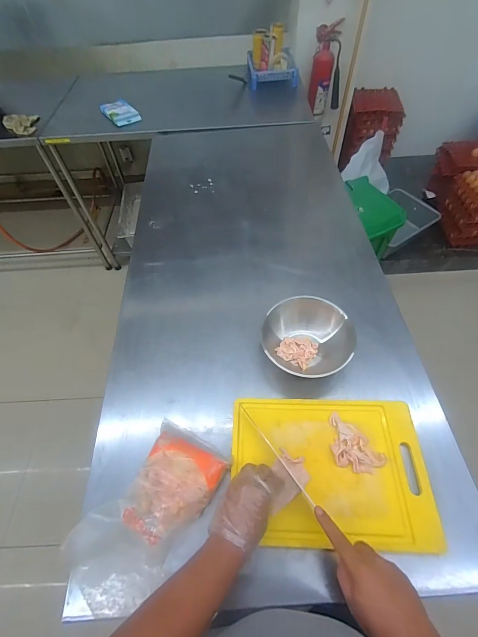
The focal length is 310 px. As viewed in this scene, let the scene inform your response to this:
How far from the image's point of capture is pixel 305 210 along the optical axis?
3.339ft

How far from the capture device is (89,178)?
229.3cm

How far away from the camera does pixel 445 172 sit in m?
1.979

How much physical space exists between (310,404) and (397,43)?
8.195 feet

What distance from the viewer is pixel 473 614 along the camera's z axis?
1.037 m

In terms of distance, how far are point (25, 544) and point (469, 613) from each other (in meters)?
1.805

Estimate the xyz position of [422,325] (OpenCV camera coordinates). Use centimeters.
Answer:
(118.2, 4.6, 200.6)

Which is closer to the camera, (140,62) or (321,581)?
(321,581)

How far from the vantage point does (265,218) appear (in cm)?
100.5

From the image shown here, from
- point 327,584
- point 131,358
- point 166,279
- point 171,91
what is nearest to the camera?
point 327,584

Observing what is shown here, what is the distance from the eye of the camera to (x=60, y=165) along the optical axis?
4.810 feet

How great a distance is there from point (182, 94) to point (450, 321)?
2064mm

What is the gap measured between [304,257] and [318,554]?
0.678 m

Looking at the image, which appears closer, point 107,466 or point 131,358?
point 107,466

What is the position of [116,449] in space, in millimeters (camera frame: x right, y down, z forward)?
(-239, 255, 605)

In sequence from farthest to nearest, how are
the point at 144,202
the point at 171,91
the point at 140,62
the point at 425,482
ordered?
1. the point at 140,62
2. the point at 171,91
3. the point at 144,202
4. the point at 425,482

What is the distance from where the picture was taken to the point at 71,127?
60.01 inches

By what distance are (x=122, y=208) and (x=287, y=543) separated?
82.50 inches

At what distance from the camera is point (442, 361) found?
6.336ft

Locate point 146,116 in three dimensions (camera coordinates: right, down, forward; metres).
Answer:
(-0.490, -1.076, 1.654)

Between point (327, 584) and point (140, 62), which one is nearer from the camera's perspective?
point (327, 584)

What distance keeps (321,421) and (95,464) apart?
444 mm

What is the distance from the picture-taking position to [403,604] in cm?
36.7
